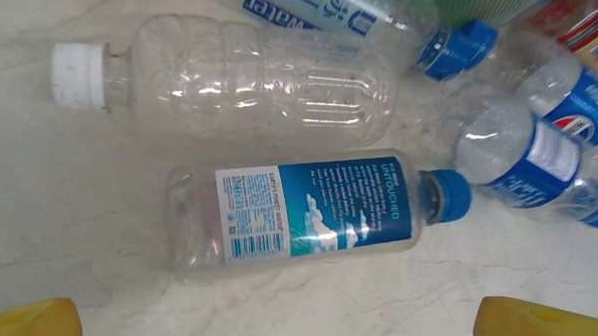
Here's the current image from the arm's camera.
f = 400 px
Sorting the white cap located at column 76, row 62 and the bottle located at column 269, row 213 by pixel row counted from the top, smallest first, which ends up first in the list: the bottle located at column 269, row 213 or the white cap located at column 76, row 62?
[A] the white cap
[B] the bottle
[A] the white cap
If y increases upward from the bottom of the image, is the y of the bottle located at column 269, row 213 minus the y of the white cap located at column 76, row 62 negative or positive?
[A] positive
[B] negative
[B] negative
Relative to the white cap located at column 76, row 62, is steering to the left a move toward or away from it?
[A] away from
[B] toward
[B] toward
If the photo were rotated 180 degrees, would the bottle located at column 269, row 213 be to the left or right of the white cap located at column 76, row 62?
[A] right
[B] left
[B] left
